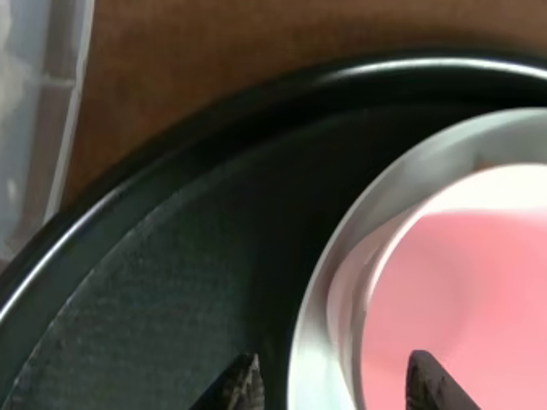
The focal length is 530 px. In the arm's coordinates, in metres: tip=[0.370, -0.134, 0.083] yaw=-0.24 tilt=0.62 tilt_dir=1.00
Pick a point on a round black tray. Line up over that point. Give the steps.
Round black tray: at (151, 287)
Going straight down, the gripper lands at: (277, 322)
Gap right in the image ≈ -0.042 m
Gap up in the image ≈ 0.012 m
Image right, in the arm's axes = (cos(yaw), sin(yaw)) = (cos(-0.24), sin(-0.24)) = (0.971, -0.238)
Image up, in the arm's axes = (-sin(yaw), cos(yaw)) = (0.238, 0.971)
Move = gap right × image right + gap up × image up = -0.042 × (0.971, -0.238) + 0.012 × (0.238, 0.971) = (-0.038, 0.022) m
New position = tip + move = (0.370, -0.134) + (-0.038, 0.022) = (0.332, -0.112) m
Distance to move = √((-0.038)² + 0.022²) = 0.044 m
Lined up already (within 0.02 m)? 0.044 ≥ 0.02, so no
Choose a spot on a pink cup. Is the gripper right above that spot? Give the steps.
Pink cup: at (520, 279)
Going straight down, the gripper lands at: (277, 322)
Gap right in the image ≈ 0.068 m
Gap up in the image ≈ 0.016 m
Image right, in the arm's axes = (cos(yaw), sin(yaw)) = (cos(-0.24), sin(-0.24)) = (0.971, -0.238)
Image up, in the arm's axes = (-sin(yaw), cos(yaw)) = (0.238, 0.971)
Move = gap right × image right + gap up × image up = 0.068 × (0.971, -0.238) + 0.016 × (0.238, 0.971) = (0.070, -0.001) m
New position = tip + move = (0.370, -0.134) + (0.070, -0.001) = (0.440, -0.135) m
Distance to move = √(0.070² + (-0.001)²) = 0.070 m
Lined up (within 0.02 m)? 0.070 ≥ 0.02, so no
